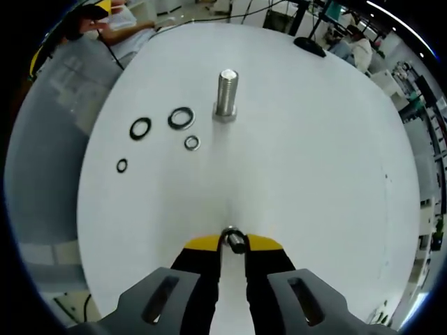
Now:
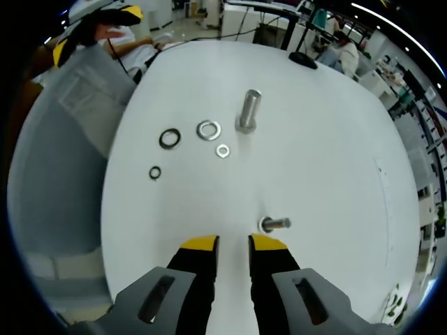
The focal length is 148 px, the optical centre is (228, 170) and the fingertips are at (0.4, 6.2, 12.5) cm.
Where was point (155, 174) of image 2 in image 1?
[122, 167]
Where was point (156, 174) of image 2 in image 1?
[122, 167]
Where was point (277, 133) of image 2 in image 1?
[265, 124]
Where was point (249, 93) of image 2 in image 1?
[222, 74]
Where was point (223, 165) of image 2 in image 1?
[193, 157]
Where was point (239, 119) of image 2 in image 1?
[216, 106]
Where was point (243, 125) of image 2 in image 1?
[220, 113]
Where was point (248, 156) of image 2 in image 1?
[224, 148]
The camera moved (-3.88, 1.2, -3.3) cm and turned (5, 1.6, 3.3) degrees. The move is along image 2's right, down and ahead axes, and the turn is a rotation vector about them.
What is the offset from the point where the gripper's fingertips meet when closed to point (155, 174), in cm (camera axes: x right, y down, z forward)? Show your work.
Same point in image 1: (122, 167)
Lens distortion: too large to triangulate
Depth ≈ 17.8 cm
Right of the camera ≈ -9.7 cm
Down from the camera ≈ 0.5 cm
From the fingertips = (right, down, depth) − fingertips = (-9.7, 0.5, 17.8) − (0.4, 6.2, 12.5) = (-10.1, -5.7, 5.3) cm
Between the fingers? no
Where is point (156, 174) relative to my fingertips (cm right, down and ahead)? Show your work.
Same point in image 1: (122, 167)
Lens distortion: too large to triangulate
Depth ≈ 17.8 cm
Right of the camera ≈ -9.5 cm
Down from the camera ≈ 0.6 cm
From the fingertips = (right, down, depth) − fingertips = (-9.5, 0.6, 17.8) − (0.4, 6.2, 12.5) = (-9.9, -5.6, 5.3) cm
Between the fingers? no
